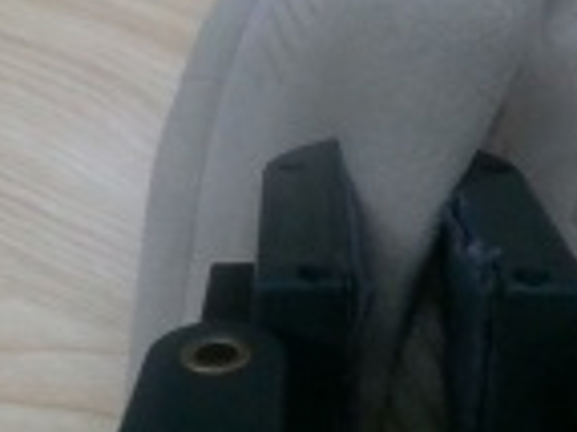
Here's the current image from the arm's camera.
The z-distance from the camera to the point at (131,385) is 151 mm.
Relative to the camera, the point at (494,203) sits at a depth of 91 mm.
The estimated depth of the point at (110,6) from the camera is 200 mm.
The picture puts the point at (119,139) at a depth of 182 mm.
